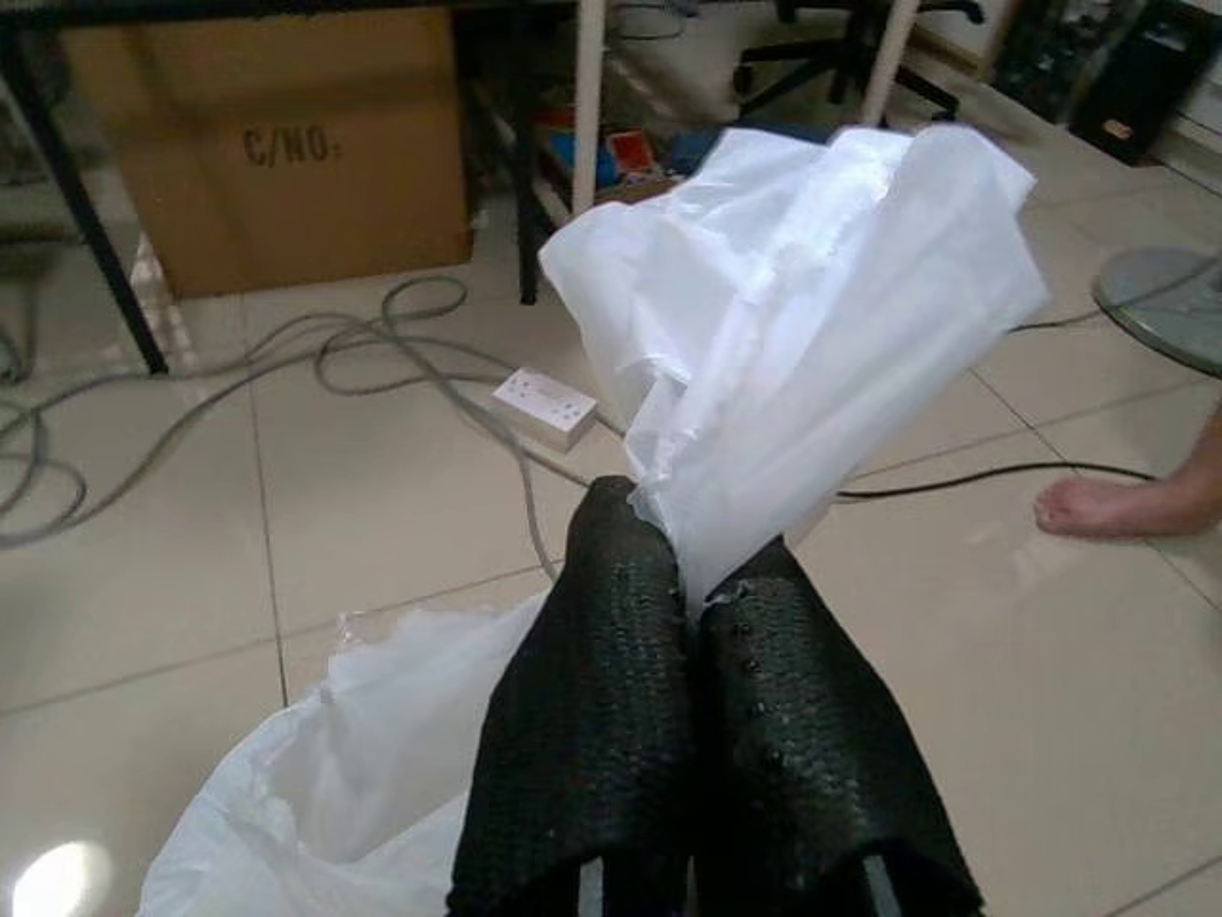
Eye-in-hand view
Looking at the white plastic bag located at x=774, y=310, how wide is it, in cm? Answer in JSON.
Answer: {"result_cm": 4.9}
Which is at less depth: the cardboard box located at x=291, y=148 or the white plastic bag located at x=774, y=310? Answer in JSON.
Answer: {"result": "white plastic bag"}
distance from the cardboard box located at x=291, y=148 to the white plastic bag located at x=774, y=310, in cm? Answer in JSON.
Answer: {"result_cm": 124.0}
